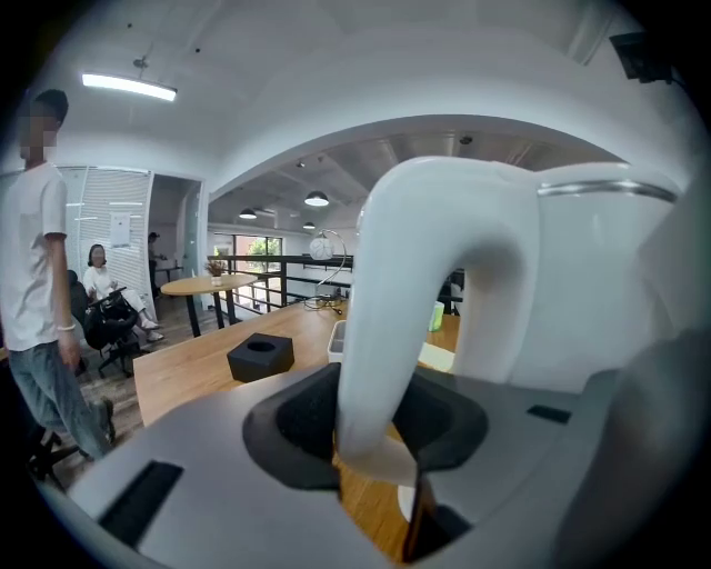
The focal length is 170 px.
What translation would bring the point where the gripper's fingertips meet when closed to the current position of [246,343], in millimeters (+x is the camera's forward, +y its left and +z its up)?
(231, 272, -89)

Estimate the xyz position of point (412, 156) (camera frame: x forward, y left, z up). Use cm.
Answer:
(359.1, -140.5, 328.5)

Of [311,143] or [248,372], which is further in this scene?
[311,143]

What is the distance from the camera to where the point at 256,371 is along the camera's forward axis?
0.956 feet

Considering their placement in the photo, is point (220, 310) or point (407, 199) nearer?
point (407, 199)

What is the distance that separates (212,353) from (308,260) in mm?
1262

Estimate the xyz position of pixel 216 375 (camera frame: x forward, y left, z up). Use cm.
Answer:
(30.2, 34.1, -22.0)

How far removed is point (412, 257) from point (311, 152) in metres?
2.125

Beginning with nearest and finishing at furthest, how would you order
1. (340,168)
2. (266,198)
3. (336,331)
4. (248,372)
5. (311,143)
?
(248,372)
(336,331)
(311,143)
(340,168)
(266,198)

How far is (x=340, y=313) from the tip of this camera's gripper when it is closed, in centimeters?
66.4

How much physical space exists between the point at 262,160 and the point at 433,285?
2494mm

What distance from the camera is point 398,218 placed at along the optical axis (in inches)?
2.47

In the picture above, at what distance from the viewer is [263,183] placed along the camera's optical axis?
15.346ft

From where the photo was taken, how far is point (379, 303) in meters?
0.065

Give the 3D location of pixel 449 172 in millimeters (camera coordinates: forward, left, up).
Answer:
(62, -41, 50)

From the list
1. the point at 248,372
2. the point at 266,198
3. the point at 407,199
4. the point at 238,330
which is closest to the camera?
the point at 407,199

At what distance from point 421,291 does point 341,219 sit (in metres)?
8.034

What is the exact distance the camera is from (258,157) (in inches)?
65.48

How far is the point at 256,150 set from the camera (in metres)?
1.677

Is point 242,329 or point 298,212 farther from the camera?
point 298,212

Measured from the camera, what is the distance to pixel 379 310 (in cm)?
6.6

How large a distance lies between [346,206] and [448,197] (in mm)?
8038

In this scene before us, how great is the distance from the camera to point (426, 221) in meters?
0.062

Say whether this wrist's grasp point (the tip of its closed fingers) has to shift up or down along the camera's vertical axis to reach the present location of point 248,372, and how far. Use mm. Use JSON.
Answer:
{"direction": "down", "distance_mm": 136}

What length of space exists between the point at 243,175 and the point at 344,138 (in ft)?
5.325

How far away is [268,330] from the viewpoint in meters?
0.556

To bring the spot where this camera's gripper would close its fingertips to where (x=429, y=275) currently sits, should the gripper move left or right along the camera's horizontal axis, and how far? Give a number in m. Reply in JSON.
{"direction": "right", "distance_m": 0.021}
